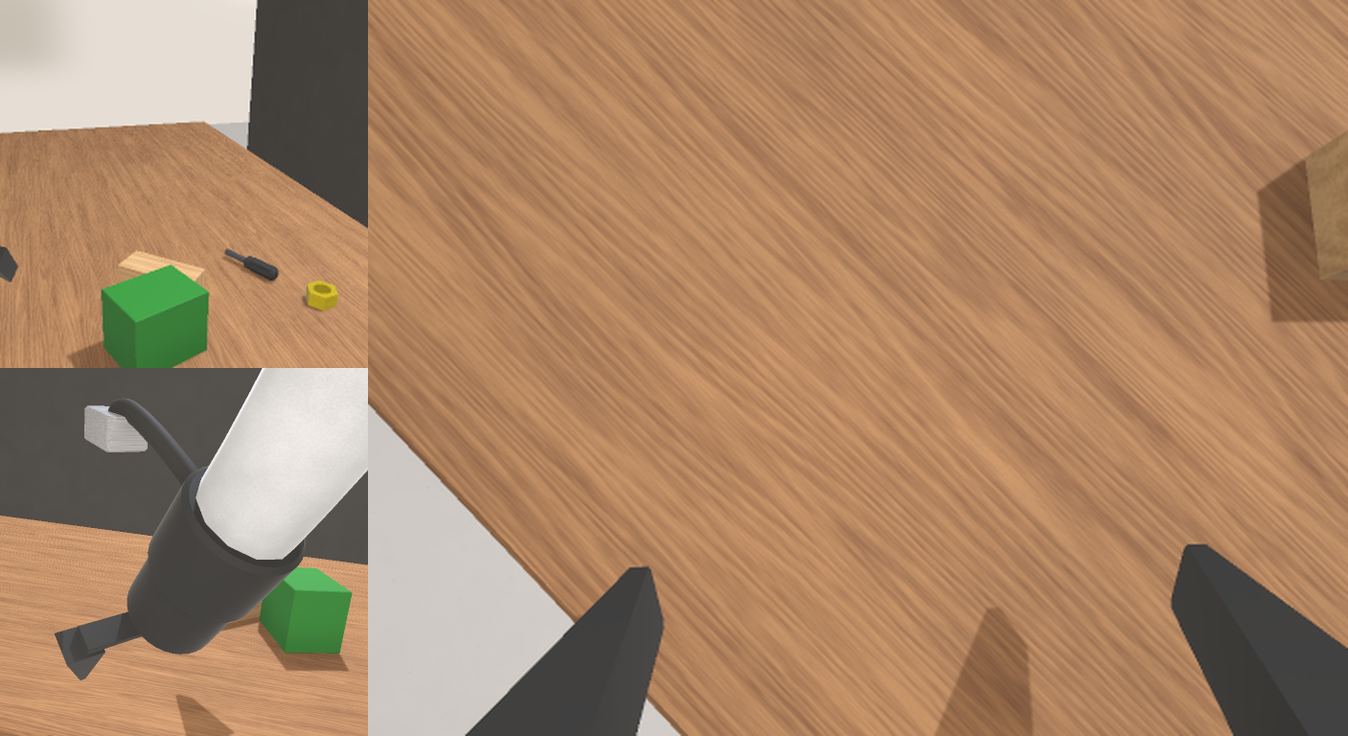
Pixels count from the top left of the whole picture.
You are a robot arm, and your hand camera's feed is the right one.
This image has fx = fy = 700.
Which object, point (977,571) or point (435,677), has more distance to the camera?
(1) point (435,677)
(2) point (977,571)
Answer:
1
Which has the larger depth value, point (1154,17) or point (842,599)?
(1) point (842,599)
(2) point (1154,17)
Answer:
2
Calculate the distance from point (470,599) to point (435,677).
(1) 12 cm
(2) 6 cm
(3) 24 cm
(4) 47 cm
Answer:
1
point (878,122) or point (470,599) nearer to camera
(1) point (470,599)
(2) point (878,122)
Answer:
2
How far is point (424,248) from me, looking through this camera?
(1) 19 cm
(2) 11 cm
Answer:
1
